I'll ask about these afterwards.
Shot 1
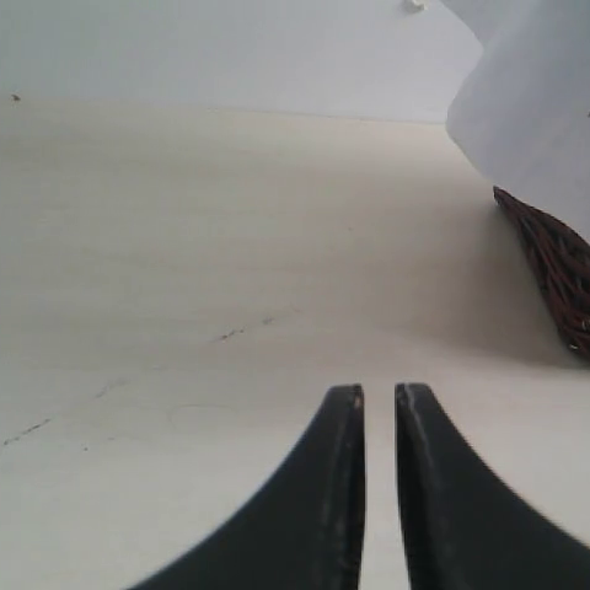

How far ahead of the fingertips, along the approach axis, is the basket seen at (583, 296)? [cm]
The basket seen at (583, 296) is 25.9 cm ahead.

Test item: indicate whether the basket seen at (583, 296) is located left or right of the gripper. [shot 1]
Should be right.

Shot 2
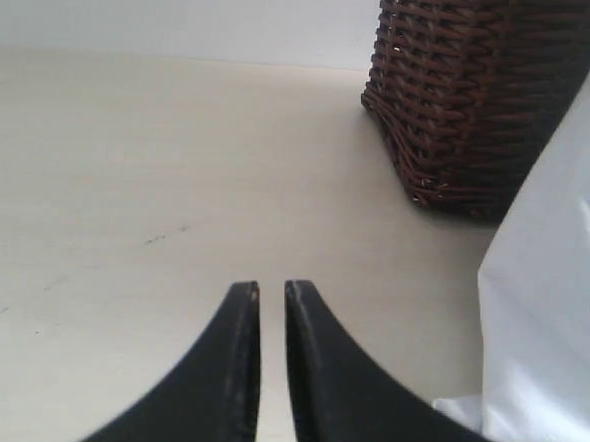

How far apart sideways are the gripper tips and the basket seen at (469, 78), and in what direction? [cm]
About 14.0 cm to the right.

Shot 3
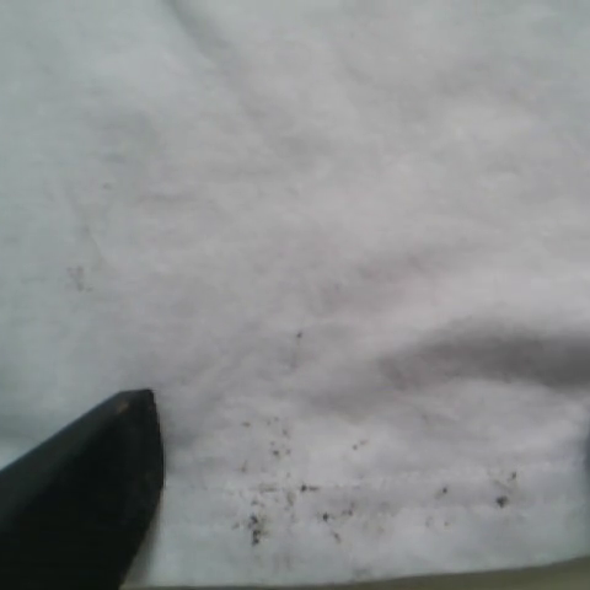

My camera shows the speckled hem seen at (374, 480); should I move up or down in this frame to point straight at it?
Shift down, then it points at the speckled hem seen at (374, 480).

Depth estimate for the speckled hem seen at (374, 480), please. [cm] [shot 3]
I'd estimate 12.4 cm.

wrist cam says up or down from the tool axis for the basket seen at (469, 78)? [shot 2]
That's a move up.

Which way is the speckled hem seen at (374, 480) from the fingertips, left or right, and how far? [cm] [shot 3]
About 0.1 cm to the left, I think.

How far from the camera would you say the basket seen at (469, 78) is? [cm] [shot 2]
The depth is 34.9 cm.

